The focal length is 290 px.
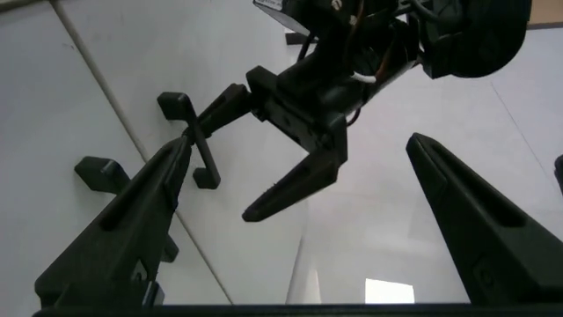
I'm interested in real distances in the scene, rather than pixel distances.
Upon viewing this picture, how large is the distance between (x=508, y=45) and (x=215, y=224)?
331mm

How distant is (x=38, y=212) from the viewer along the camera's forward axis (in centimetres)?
16.0

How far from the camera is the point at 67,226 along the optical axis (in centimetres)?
17.5

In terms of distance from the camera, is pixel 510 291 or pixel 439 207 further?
pixel 439 207

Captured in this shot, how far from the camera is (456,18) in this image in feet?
0.735

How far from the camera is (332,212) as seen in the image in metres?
0.859

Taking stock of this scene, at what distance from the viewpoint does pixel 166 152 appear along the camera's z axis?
117mm

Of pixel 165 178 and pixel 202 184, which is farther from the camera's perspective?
pixel 202 184

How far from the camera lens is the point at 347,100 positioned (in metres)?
0.226

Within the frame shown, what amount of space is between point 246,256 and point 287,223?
226mm

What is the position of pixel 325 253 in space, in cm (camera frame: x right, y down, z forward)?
(12.6, 24.7, 79.5)

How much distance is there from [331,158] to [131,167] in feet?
0.503

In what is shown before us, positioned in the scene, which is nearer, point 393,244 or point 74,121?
point 74,121

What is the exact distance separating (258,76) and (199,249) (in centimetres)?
19.8

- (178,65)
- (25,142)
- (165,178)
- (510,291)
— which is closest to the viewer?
(510,291)

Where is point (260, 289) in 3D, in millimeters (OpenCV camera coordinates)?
(-34, 221, 506)

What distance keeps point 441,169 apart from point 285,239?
0.567 metres

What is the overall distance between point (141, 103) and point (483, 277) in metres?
0.236

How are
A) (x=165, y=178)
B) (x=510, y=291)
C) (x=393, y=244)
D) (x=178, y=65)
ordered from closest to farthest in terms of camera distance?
(x=510, y=291) < (x=165, y=178) < (x=178, y=65) < (x=393, y=244)

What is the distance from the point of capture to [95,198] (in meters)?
0.193

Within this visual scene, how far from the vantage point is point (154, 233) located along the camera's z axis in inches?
3.67

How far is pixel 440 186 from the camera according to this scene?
0.104m

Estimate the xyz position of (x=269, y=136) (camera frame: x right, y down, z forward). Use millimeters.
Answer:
(-19, -48, 528)
